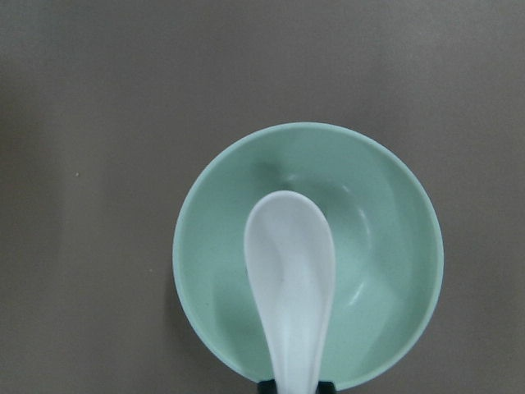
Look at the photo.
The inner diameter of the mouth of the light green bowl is 127 millimeters.
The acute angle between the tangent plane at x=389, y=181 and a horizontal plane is 65 degrees.
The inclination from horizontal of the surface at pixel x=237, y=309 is 53 degrees.
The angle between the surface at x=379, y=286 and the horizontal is 51 degrees.
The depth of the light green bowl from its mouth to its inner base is 49 millimeters.
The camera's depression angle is 83 degrees.
